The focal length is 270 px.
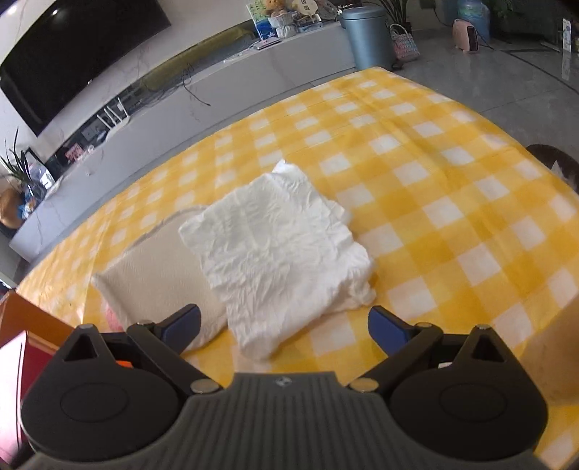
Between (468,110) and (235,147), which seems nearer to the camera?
(468,110)

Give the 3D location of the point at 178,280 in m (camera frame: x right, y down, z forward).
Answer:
(-0.087, 0.030, 0.210)

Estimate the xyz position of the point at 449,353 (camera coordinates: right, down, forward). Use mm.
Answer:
(56, 37, 74)

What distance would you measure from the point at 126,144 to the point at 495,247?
5.535ft

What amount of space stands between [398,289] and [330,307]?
49mm

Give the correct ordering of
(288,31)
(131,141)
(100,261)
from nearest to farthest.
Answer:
(100,261) < (288,31) < (131,141)

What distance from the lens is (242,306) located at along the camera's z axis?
0.183 meters

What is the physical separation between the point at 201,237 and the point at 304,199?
0.273 feet

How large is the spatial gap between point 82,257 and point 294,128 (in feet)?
1.283

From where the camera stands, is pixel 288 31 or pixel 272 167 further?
pixel 288 31

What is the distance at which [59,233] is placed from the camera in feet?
5.114

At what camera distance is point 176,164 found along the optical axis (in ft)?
1.327

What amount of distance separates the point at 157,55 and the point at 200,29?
29.7 cm

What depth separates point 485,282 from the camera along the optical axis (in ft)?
0.496

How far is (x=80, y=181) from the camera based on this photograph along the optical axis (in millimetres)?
1363

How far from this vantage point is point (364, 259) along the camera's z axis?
17.5 cm

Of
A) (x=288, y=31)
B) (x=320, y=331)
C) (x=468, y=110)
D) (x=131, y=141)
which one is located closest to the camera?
(x=320, y=331)

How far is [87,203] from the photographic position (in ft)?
4.888

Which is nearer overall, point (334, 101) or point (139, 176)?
point (334, 101)

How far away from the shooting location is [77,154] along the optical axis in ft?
4.666

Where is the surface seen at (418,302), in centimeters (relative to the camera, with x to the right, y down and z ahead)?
(9.0, 4.0, 16.5)

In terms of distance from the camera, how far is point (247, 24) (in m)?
1.203

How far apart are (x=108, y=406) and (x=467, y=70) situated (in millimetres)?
1744
